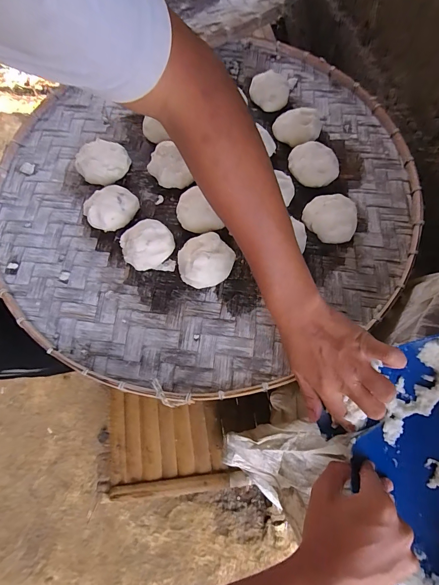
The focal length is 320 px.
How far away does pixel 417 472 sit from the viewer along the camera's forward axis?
15.16 inches

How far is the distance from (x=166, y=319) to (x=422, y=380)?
357 millimetres

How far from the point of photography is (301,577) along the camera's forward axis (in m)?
0.257

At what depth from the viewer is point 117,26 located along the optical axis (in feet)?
0.681

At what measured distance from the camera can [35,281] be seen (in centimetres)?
51.8

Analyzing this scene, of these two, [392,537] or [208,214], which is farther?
[208,214]

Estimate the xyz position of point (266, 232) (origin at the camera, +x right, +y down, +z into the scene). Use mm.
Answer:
(46, -58, 310)

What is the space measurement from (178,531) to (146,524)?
0.314 feet

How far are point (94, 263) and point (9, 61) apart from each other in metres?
0.306

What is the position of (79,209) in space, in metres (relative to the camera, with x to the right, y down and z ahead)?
(-0.236, -0.142, 0.562)

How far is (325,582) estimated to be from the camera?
25.4 centimetres

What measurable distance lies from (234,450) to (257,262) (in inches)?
15.62

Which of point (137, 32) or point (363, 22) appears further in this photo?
point (363, 22)

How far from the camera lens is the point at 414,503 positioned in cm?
37.2

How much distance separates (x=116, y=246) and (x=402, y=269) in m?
0.450

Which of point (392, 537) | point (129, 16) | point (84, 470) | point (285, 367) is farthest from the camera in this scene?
point (84, 470)

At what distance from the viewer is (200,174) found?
1.010 feet

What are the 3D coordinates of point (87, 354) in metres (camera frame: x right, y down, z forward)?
(-0.185, 0.087, 0.472)

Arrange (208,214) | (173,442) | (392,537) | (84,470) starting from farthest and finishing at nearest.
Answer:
(84,470) → (173,442) → (208,214) → (392,537)

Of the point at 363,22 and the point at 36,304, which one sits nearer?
the point at 36,304

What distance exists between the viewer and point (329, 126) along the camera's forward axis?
611mm

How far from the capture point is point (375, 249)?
1.659 ft

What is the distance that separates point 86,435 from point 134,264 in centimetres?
79.4
